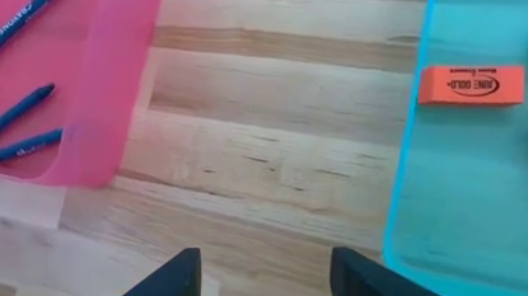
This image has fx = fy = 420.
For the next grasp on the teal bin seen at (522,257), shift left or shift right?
Right.
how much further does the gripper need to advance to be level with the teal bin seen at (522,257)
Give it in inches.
3.5 inches.
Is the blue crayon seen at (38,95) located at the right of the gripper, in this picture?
No.
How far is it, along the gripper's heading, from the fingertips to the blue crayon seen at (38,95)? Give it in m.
0.199 metres.
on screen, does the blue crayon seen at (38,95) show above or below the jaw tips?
Above.
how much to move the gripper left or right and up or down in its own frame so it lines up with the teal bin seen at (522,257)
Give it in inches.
5.4 inches to the right and 1.9 inches down.
